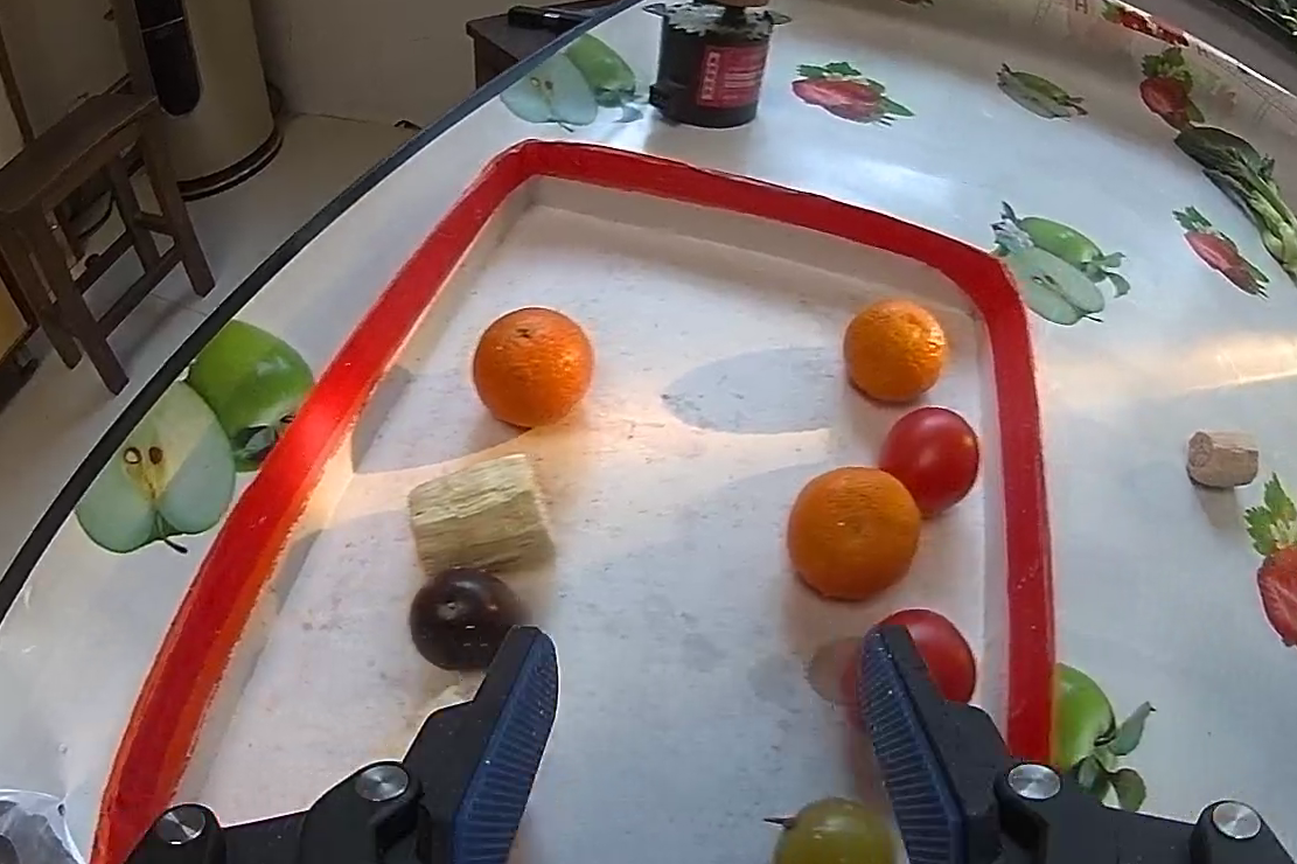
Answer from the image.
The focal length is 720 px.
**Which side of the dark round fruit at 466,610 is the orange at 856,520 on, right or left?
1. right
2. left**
1.

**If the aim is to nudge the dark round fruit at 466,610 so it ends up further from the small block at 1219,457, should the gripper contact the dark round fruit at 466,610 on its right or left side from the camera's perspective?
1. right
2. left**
1.

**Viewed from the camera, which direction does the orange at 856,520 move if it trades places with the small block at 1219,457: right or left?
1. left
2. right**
2.

